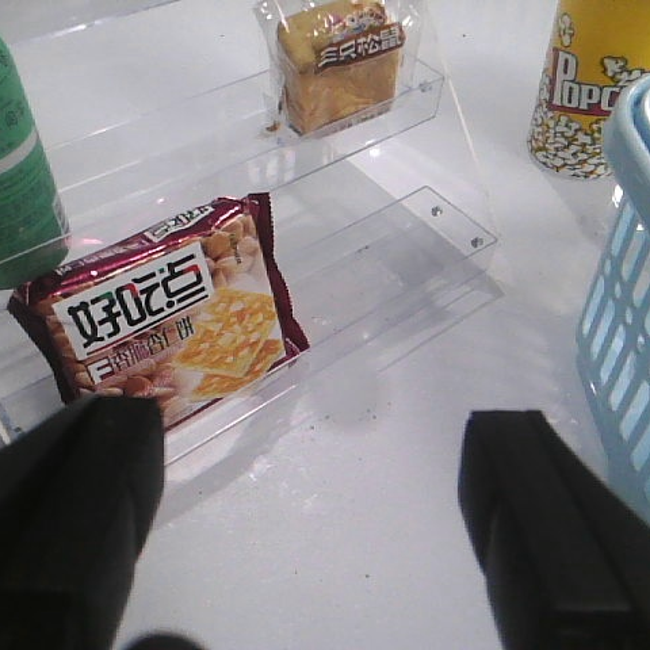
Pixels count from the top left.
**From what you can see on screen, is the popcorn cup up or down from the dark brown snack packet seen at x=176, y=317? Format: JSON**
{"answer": "up"}

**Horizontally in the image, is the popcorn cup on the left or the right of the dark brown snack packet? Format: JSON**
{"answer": "right"}

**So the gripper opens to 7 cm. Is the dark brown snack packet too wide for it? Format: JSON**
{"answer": true}

